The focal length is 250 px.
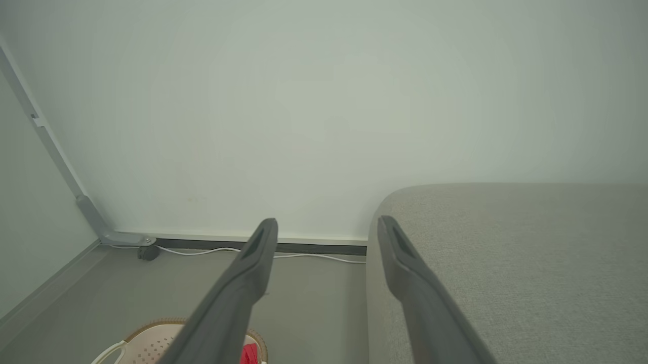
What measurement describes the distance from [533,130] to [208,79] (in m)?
0.807

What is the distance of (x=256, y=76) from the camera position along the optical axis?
60.4cm

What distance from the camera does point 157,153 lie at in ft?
2.456

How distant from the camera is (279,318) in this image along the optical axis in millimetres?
677

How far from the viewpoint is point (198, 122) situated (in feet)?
2.239

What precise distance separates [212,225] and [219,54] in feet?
1.794

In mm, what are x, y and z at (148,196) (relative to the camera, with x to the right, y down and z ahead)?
(-595, -15, 845)

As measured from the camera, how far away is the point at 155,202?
0.857 metres

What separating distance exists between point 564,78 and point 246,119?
2.435ft

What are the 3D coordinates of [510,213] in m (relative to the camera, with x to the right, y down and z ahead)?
(0.302, 0.021, 0.397)

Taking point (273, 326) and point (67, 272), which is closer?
point (273, 326)

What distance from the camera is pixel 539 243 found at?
1.085ft

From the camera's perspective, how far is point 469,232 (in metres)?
0.372

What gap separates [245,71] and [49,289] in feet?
2.947

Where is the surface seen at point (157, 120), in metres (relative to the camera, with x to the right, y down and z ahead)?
(-0.462, -0.226, 0.692)

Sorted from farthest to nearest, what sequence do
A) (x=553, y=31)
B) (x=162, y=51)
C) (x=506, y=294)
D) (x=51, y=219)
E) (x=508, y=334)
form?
(x=51, y=219)
(x=162, y=51)
(x=553, y=31)
(x=506, y=294)
(x=508, y=334)

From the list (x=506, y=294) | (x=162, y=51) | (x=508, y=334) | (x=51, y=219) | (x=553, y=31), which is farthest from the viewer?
(x=51, y=219)

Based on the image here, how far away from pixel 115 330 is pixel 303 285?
52.5cm

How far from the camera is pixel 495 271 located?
305 millimetres

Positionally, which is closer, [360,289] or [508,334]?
[508,334]

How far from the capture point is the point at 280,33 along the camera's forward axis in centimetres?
55.0

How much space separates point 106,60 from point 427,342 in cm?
89.4

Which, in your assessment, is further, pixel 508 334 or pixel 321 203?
pixel 321 203
